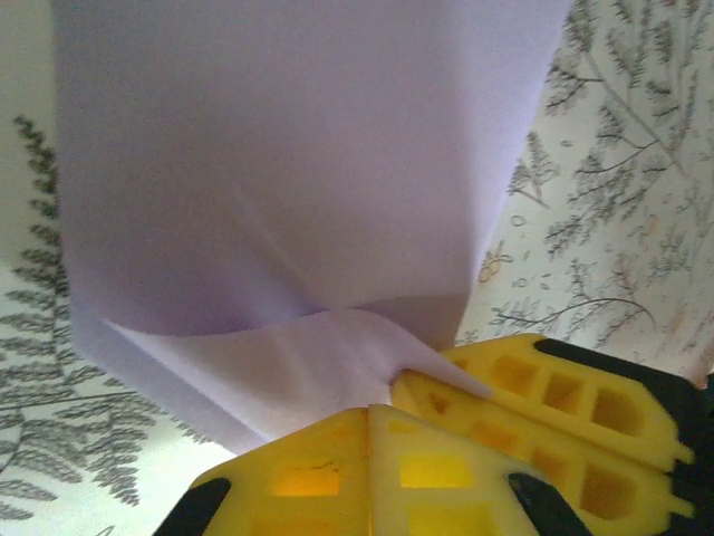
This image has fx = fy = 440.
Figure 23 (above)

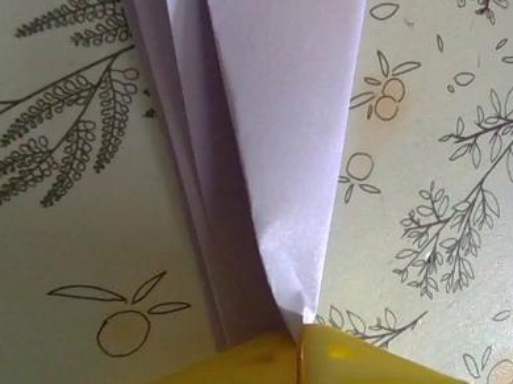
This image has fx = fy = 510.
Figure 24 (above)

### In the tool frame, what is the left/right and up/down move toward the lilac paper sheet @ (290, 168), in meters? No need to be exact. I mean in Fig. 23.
0.02m left and 0.05m up in the end effector's frame.

